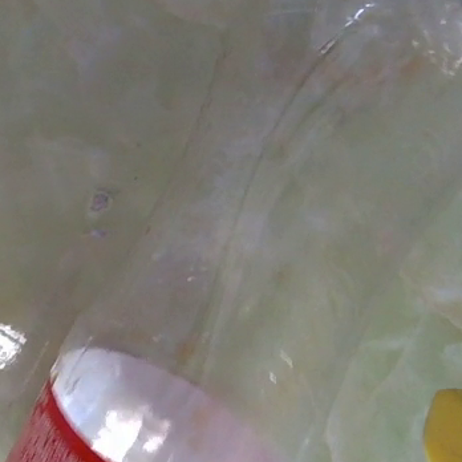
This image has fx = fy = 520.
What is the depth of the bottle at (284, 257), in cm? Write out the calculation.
True span ≈ 7.0 cm
Endpoints: (165, 194), (370, 303)
Span in pixels = √((370 - 165)² + (303 - 194)²) = 232 px
Depth = focal length · true span / span in pixels = 520 · 7.0 / 232 = 15.7 cm
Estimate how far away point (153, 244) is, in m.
0.148
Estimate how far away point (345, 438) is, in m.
0.162
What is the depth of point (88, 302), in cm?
15.0
